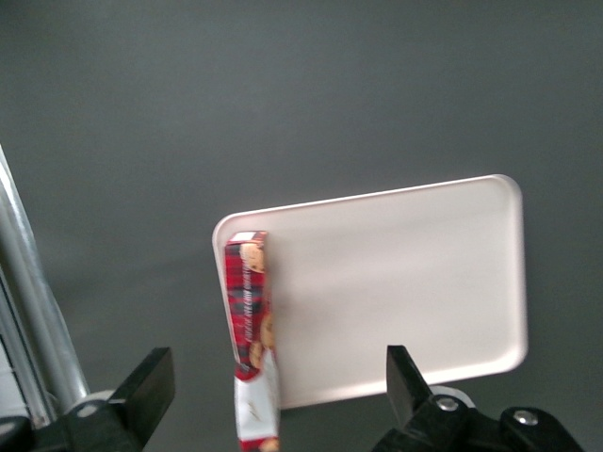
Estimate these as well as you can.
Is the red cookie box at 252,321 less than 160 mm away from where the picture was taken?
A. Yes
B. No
B.
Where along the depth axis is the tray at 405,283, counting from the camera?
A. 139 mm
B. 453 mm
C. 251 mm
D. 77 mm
B.
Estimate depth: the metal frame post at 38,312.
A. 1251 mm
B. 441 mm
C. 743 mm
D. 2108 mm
B.
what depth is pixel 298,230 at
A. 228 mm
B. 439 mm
B.
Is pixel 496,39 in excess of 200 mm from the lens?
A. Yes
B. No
A.
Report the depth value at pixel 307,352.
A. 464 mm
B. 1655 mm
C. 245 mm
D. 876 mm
A.
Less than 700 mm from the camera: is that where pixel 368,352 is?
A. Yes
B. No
A.
